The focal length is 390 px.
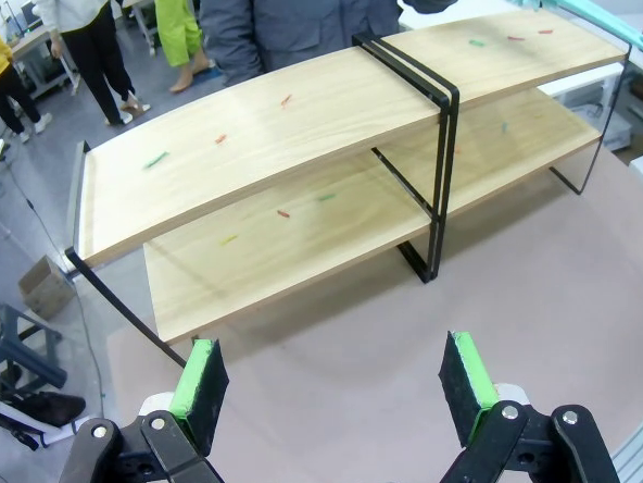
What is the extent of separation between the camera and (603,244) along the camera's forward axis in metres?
0.633

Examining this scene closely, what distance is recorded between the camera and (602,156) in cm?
76.7

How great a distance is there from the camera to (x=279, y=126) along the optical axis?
0.406 metres

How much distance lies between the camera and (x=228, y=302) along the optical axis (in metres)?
0.494

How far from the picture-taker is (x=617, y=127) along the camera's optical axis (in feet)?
5.543

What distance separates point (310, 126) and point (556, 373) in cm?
51.3

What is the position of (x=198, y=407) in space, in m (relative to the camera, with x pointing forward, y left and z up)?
(0.106, 0.037, -0.049)

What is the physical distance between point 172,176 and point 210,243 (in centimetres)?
19.0

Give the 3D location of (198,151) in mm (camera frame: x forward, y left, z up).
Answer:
(400, 131, 95)

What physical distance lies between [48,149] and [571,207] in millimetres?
3051

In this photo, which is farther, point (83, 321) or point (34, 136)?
point (34, 136)

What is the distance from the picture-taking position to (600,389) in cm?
48.2

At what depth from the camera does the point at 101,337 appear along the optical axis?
137.0cm

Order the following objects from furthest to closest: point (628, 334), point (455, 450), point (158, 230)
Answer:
point (628, 334), point (455, 450), point (158, 230)

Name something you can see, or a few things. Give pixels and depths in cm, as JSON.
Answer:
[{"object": "shelves", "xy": [272, 136], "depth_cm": 39.6}]

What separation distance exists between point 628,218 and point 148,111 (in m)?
2.566

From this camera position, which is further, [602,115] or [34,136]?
[34,136]

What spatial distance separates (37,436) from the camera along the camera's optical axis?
113.7 centimetres
